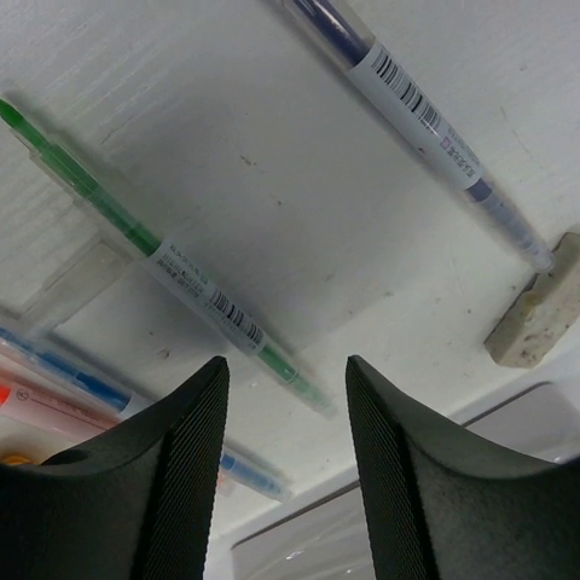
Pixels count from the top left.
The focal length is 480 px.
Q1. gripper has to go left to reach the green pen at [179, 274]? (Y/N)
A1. Y

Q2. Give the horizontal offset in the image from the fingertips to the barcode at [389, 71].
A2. 24 mm right

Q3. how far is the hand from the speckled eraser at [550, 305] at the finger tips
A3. about 95 mm

